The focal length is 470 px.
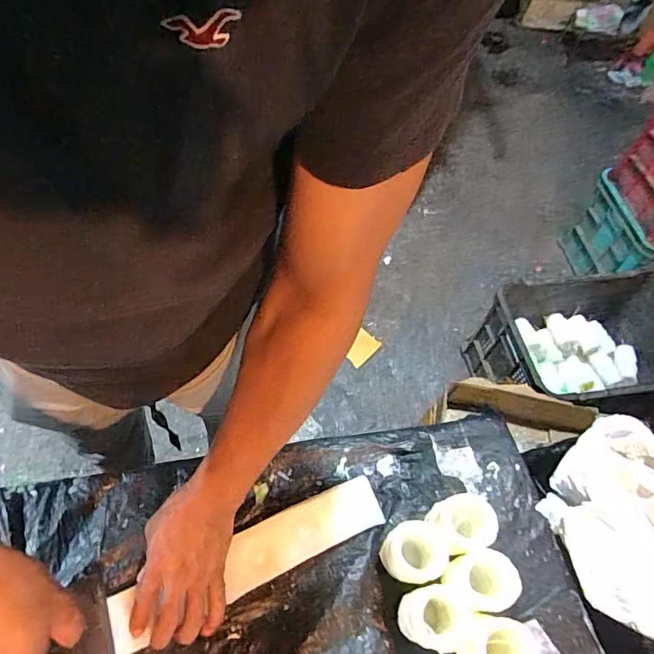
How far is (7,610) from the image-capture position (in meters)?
0.298

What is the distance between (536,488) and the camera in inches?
23.39

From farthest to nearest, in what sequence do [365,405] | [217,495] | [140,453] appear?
[365,405]
[140,453]
[217,495]

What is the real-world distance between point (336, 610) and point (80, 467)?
41.15 inches

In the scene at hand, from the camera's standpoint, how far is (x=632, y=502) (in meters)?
0.588

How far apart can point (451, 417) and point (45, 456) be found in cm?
113.4

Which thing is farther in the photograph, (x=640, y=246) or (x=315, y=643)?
(x=640, y=246)

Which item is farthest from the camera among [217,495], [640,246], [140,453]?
[640,246]

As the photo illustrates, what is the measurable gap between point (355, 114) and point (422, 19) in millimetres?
50

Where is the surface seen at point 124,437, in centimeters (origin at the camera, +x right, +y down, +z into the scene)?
(-44.6, 24.4, 97.9)

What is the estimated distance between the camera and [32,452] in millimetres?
1253

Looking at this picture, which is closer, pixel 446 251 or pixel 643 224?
pixel 643 224

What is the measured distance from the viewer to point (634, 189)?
172.1 centimetres

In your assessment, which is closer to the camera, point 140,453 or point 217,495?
point 217,495

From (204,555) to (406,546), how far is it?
7.93 inches

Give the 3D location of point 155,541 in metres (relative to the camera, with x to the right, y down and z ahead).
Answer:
(-0.175, 0.220, 0.448)

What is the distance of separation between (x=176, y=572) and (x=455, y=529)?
27.7cm

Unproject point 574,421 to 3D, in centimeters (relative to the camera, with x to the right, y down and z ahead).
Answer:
(57.8, 22.9, 113.1)

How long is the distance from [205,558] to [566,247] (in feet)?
6.512

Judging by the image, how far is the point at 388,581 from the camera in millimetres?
505

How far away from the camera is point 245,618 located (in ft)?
1.564

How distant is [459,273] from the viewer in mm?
1849

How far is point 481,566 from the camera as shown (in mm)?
426
